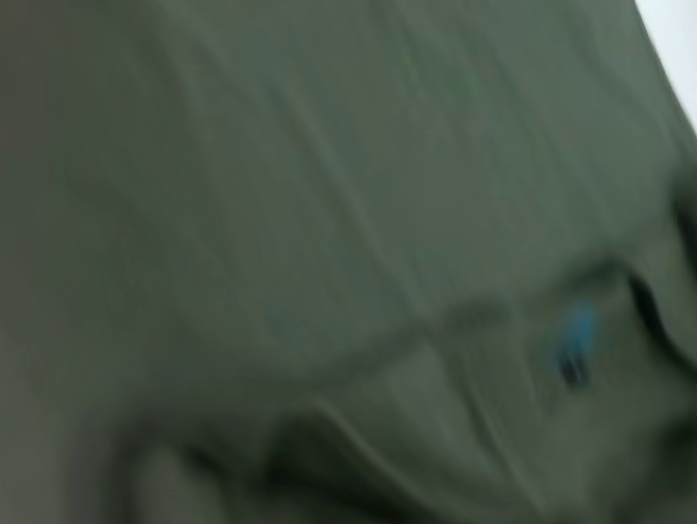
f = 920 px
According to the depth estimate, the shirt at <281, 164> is 33.8 centimeters from the camera.
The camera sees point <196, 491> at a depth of 27.4 centimeters.
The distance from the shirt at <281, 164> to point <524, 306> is 13.6 centimeters.
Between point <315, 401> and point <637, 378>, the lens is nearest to point <315, 401>.
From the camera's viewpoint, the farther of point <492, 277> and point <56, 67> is point <492, 277>.
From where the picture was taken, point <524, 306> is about 40.9 centimeters away.
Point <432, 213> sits 38.8 centimeters from the camera.
